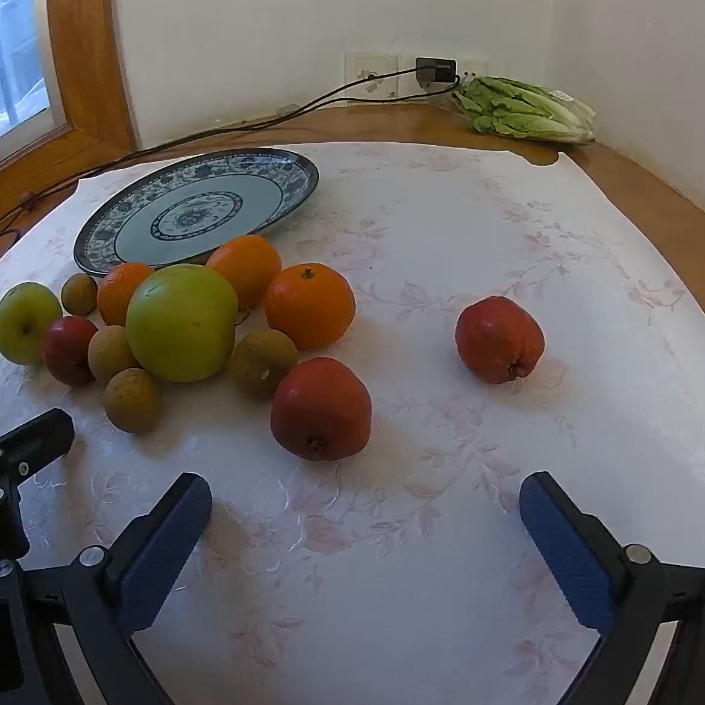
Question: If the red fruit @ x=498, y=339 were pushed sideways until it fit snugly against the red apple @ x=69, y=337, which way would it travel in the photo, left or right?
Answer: left

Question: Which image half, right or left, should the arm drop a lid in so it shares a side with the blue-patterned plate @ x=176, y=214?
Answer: left

